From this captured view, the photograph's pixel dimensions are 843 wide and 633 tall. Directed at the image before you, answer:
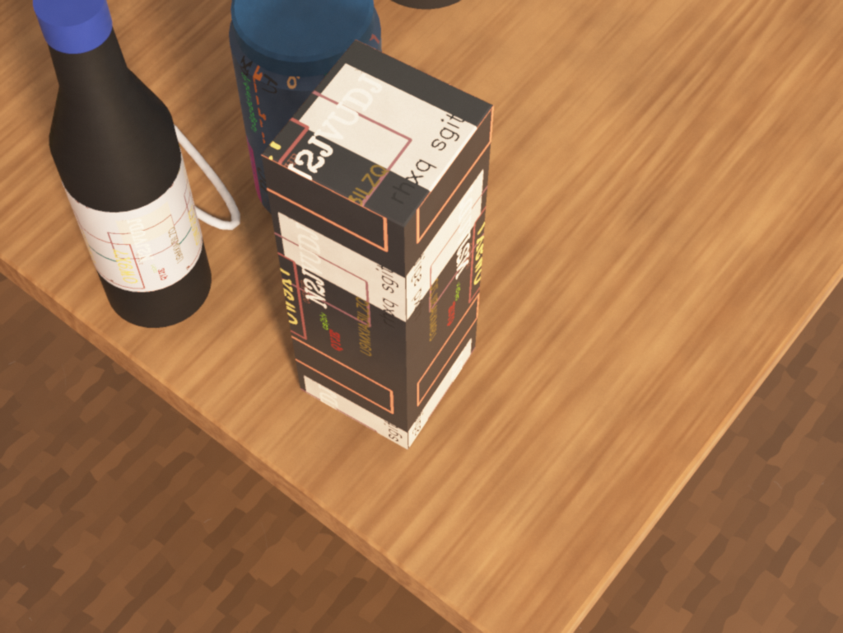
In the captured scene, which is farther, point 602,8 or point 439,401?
point 602,8

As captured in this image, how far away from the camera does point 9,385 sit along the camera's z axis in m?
1.686

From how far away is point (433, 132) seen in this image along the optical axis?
56.3 cm

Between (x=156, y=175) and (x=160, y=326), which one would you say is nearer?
(x=156, y=175)

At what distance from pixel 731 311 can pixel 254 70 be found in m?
0.297

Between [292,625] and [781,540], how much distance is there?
571 millimetres

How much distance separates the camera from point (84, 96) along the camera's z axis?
61.0 centimetres

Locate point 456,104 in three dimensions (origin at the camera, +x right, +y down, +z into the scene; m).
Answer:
(0.015, -0.088, 0.571)

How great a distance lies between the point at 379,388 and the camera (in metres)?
0.683

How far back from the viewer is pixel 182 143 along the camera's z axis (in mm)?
822

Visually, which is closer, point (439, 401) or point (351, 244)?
point (351, 244)

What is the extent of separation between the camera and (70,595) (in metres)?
1.555

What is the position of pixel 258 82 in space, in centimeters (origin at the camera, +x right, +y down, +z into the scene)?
(-8.1, -11.7, 68.4)

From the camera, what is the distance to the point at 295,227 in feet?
1.947

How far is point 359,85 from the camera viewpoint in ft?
1.888

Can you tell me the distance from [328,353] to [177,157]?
121mm

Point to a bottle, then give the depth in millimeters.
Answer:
(123, 171), 641 millimeters

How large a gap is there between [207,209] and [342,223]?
0.255 m
